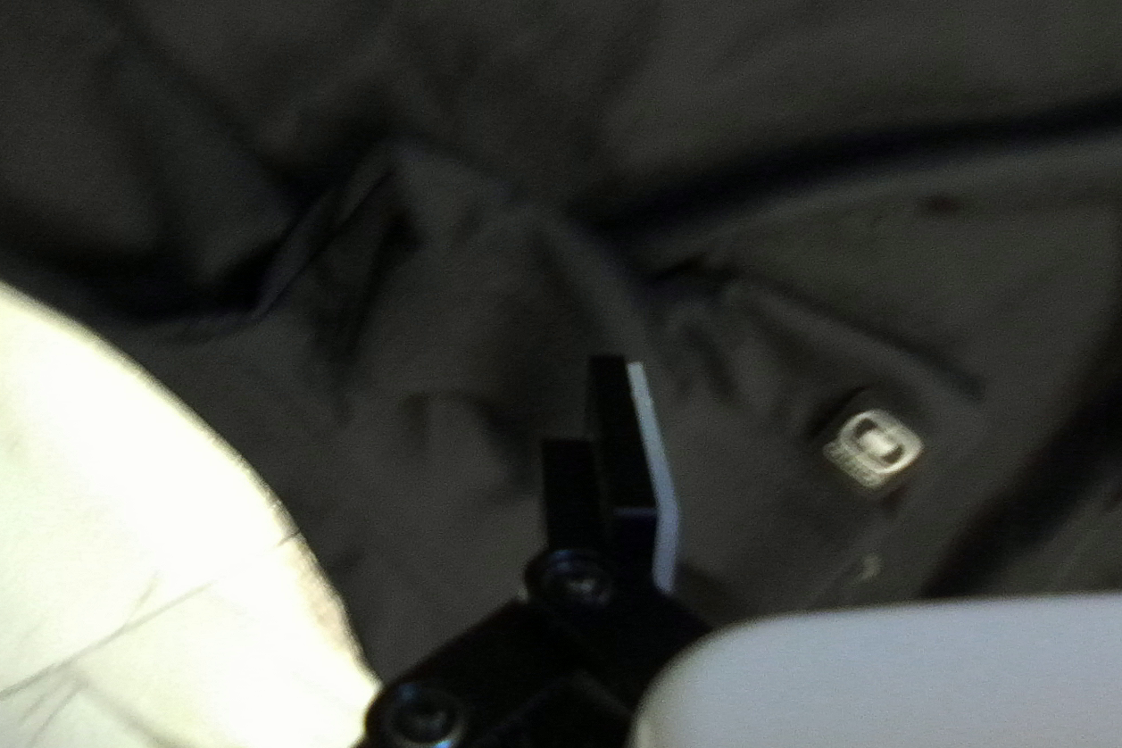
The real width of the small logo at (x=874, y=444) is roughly 2.0 cm.
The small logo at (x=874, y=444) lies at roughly 23.6 cm from the camera.
